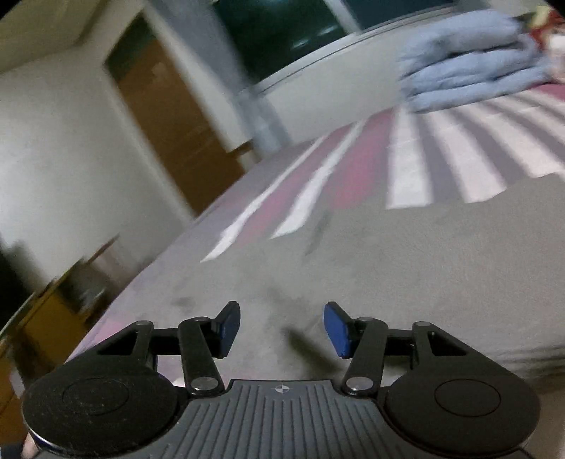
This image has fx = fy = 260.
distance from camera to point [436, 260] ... 20.1 centimetres
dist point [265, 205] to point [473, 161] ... 45.9 centimetres
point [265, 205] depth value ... 62.1 centimetres
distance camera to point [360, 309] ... 20.6 centimetres
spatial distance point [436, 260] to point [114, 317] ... 66.3 centimetres
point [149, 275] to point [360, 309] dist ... 62.5 centimetres
